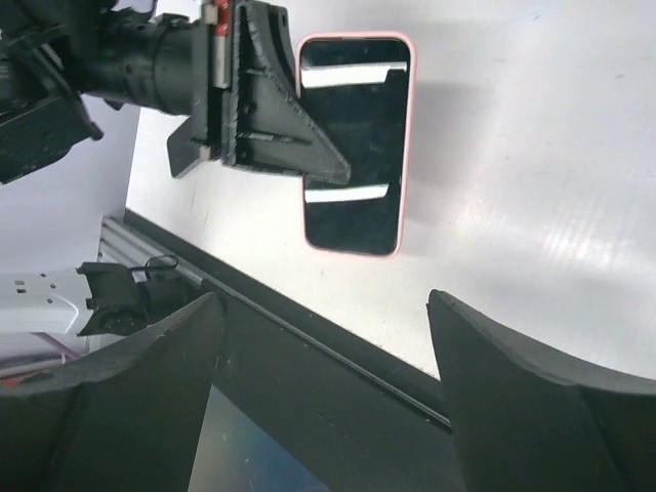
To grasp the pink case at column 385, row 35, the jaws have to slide right.
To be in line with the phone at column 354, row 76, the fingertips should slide 1.7 centimeters right.
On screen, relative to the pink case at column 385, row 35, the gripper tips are lower.
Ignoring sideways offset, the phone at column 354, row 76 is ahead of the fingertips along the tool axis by 15.8 centimeters.
